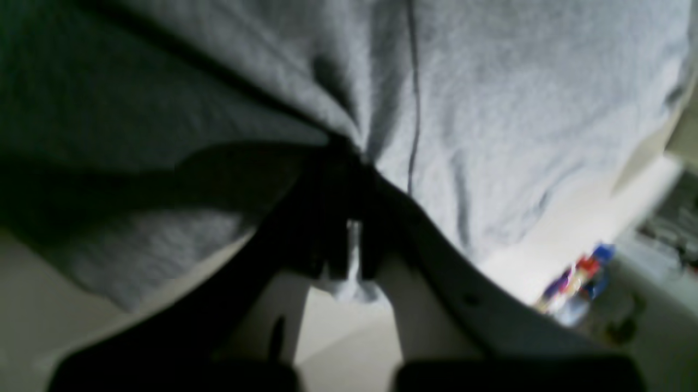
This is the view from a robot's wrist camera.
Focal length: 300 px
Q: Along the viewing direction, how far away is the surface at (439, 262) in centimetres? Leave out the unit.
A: 6.6
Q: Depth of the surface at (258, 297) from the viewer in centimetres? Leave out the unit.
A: 6.0
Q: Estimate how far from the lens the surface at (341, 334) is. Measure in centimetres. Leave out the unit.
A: 19.2
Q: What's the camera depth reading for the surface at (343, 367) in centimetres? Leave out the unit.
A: 23.2
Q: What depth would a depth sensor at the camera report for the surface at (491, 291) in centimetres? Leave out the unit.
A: 6.0
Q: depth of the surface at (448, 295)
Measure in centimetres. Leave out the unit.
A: 5.8
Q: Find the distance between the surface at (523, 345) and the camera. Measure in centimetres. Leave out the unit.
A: 4.8
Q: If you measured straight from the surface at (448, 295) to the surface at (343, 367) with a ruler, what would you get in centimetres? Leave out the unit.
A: 20.9
